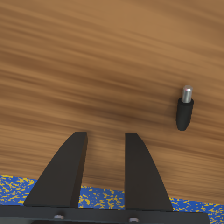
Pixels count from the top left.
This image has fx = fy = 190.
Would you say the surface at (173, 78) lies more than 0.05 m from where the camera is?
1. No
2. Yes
2
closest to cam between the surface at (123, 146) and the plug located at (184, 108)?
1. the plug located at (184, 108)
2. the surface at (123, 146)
1
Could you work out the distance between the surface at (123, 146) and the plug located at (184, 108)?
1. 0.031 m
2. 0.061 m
2
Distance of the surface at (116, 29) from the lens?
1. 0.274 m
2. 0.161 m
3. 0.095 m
3
